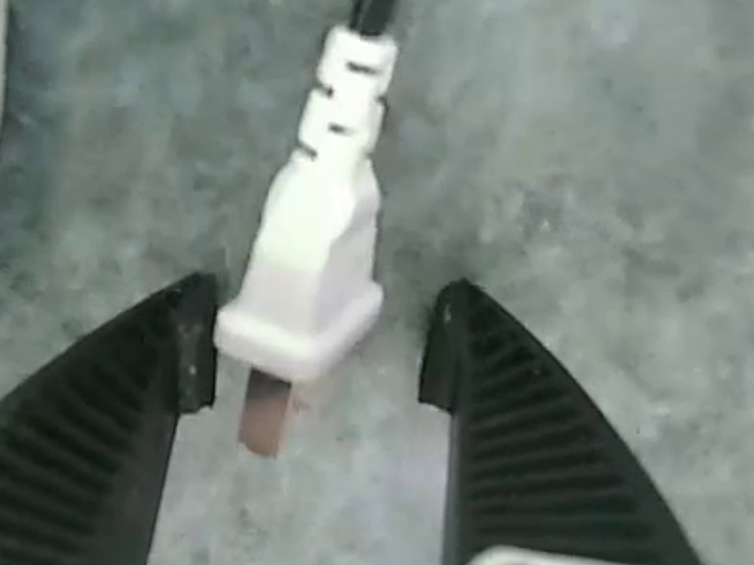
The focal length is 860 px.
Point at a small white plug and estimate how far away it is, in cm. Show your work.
Position in the image: (309, 301)
Edge pixels: (274, 375), (391, 76)
Size in the image = sqrt((391 - 274)^2 + (375 - 76)^2) = 321 px
Physical size ≈ 4.2 cm
Distance = focal length * physical size / size in the image = 860 * 4.2 / 321 = 11.3 cm
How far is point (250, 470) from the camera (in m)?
0.139
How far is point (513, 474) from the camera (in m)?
0.091
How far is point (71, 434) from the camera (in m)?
0.092
